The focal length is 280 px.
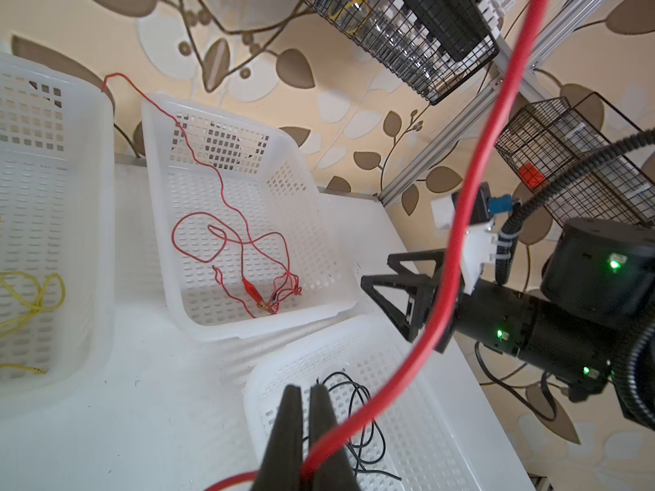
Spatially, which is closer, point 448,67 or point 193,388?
point 193,388

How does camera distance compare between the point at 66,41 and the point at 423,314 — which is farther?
the point at 66,41

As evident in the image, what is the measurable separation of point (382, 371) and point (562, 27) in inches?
27.90

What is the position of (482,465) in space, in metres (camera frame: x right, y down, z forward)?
(0.282, 0.377, 0.526)

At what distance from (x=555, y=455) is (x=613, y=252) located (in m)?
0.654

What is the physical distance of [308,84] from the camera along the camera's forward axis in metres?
0.476

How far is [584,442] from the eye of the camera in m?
0.589

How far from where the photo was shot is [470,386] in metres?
0.630

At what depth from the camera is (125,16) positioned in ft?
0.994

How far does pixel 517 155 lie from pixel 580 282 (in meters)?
0.441

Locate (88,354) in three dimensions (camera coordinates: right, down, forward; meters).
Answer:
(-0.187, 0.079, 0.198)

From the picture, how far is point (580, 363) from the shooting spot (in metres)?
0.228

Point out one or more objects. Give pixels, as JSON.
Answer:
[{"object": "red cable", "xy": [467, 213]}]

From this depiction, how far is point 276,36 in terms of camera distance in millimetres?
391

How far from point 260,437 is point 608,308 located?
0.284 meters

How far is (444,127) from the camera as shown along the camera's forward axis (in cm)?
73.6

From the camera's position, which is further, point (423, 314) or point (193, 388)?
point (193, 388)

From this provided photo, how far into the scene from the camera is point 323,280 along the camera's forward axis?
1.469ft
